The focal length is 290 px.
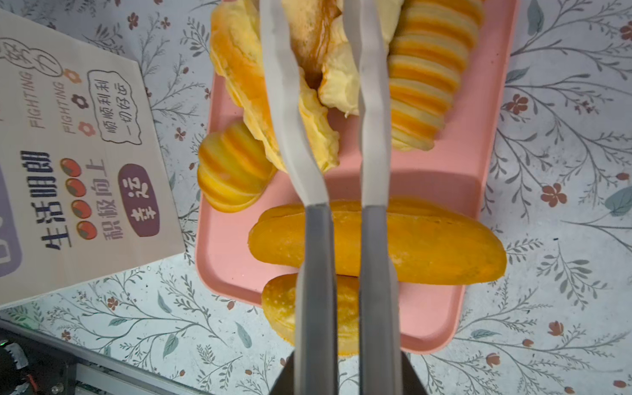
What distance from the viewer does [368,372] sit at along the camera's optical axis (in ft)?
0.213

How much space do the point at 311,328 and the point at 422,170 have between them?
0.208 meters

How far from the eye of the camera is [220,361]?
330 millimetres

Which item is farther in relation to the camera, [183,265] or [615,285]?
[183,265]

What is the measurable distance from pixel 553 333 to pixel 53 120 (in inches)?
17.30

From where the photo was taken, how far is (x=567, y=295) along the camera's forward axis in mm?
212

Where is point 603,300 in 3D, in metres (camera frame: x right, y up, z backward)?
(0.231, -0.077, -0.203)

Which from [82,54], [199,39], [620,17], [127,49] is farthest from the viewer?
[127,49]

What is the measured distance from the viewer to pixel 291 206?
0.242 meters

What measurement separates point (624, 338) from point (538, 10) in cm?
25.6

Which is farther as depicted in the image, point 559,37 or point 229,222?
point 229,222

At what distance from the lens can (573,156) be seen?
0.208 metres

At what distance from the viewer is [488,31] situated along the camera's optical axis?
22.5 centimetres

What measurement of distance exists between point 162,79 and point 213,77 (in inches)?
3.00

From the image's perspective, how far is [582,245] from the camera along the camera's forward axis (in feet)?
0.680

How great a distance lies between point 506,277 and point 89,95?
0.395 m

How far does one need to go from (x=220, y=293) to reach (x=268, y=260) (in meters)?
0.094

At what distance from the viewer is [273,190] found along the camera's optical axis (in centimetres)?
29.7

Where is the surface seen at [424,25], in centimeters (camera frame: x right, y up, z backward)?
(8.1, 11.9, -20.6)

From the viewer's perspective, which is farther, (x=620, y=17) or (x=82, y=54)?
(x=82, y=54)

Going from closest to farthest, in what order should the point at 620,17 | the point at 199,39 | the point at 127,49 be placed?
the point at 620,17
the point at 199,39
the point at 127,49

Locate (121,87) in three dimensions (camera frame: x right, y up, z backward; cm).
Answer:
(-18.8, 10.1, -31.0)

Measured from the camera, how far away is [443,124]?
0.720ft
